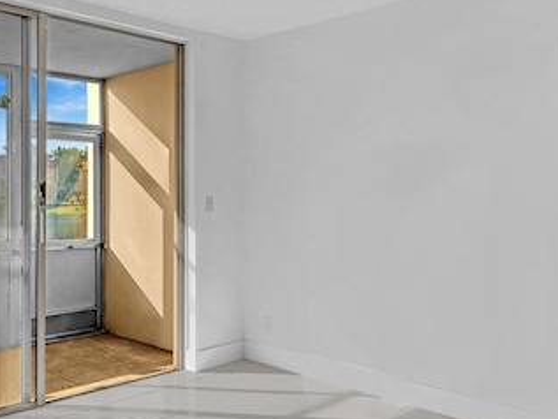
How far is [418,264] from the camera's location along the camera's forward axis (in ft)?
13.3

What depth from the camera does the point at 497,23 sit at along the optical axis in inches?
147

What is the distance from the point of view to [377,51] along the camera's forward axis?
13.9 ft

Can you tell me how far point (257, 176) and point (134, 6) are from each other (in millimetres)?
1622

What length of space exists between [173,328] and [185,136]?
1540mm

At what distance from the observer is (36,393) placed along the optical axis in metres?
3.70

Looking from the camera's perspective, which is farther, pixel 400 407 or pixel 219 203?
pixel 219 203

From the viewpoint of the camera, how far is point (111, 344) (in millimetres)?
5427

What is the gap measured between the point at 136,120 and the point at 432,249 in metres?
2.86

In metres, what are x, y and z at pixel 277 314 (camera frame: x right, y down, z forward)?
(-0.03, 0.81, 4.83)

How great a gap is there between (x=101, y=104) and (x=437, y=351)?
3.75 m

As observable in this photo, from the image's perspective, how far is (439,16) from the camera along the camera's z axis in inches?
156

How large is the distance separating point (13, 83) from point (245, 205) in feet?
6.89

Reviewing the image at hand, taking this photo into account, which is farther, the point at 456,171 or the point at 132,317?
the point at 132,317

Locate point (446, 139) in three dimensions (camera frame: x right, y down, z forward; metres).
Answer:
(0.98, -0.41, 3.93)

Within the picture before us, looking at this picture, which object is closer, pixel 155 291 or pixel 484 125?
pixel 484 125

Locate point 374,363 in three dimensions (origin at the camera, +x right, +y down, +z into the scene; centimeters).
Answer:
(62, 104, 425)

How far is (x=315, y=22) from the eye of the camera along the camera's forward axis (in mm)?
4520

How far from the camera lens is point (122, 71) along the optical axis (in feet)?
18.1

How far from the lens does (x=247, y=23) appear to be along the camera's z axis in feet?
14.8

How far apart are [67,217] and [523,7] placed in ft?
13.3
